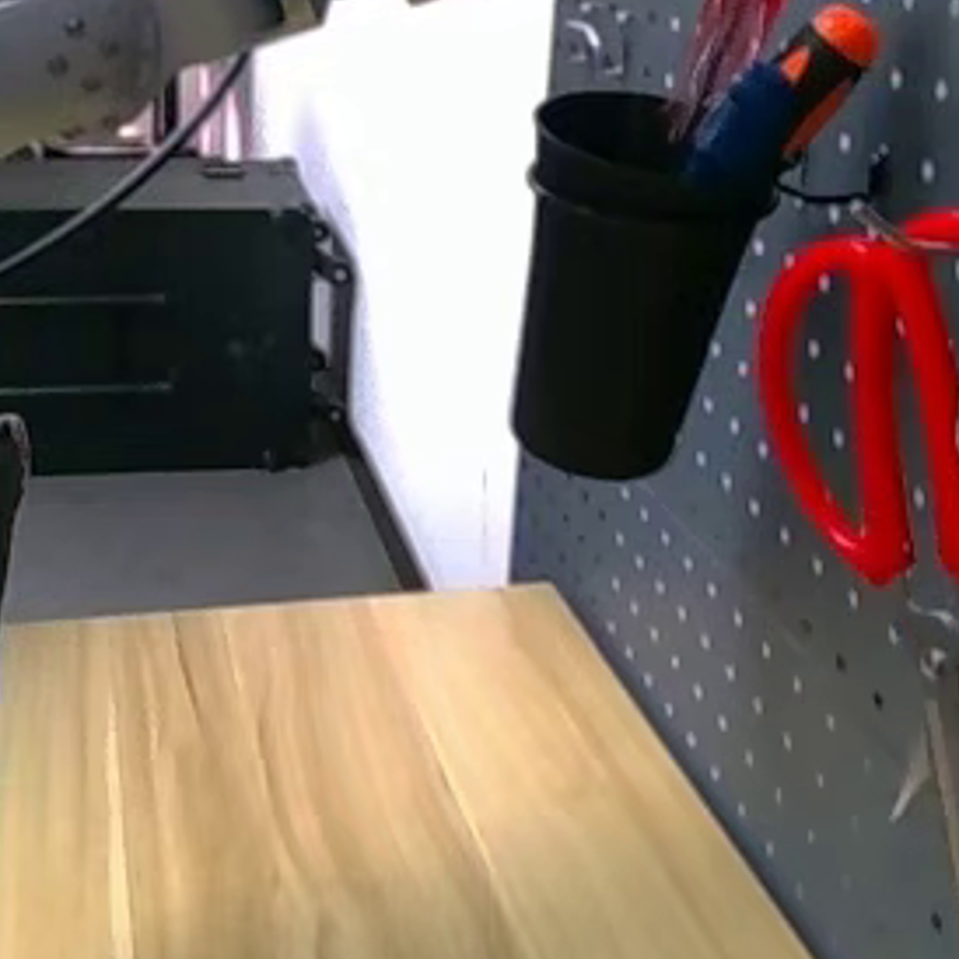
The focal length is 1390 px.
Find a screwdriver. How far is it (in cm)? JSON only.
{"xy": [782, 103], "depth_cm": 39.3}
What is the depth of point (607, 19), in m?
0.639
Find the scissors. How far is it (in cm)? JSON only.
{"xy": [883, 264], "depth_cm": 31.5}
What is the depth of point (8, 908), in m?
0.495
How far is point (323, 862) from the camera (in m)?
0.520
